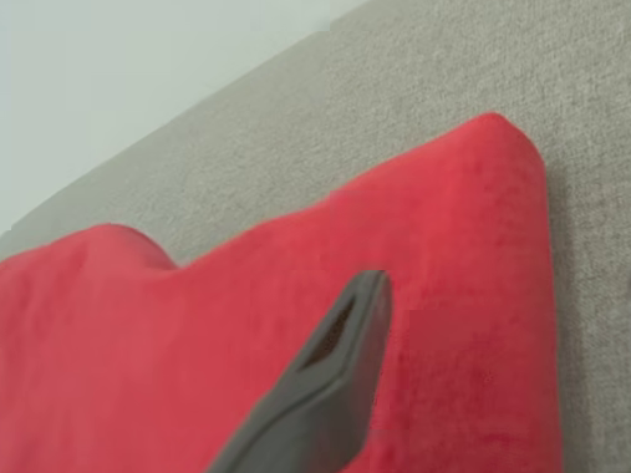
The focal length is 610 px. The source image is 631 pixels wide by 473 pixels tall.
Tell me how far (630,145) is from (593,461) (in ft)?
0.242

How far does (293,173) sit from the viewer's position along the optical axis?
23.6 cm

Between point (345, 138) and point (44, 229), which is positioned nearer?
point (345, 138)

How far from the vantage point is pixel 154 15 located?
0.533 metres

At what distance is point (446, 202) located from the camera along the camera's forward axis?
134 millimetres

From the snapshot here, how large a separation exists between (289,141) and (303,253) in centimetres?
10.0

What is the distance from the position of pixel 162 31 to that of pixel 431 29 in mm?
363

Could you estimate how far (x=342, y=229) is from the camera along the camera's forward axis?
0.522 feet

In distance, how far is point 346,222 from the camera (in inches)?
6.28

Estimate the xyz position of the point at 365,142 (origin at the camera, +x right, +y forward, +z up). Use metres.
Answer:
(0.017, 0.214, 0.032)

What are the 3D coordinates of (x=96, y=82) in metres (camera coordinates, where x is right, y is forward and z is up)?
(-0.185, 0.605, 0.135)

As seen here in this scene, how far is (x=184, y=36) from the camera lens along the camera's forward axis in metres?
0.543

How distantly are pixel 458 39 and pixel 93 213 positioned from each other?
0.238m

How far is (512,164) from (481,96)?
0.057 metres

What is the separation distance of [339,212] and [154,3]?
0.419 m

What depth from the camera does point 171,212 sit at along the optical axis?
29.8cm

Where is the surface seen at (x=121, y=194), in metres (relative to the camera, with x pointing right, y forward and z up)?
(-0.098, 0.362, 0.022)

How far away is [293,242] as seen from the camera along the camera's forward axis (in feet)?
0.555

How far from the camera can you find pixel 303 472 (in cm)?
7.5
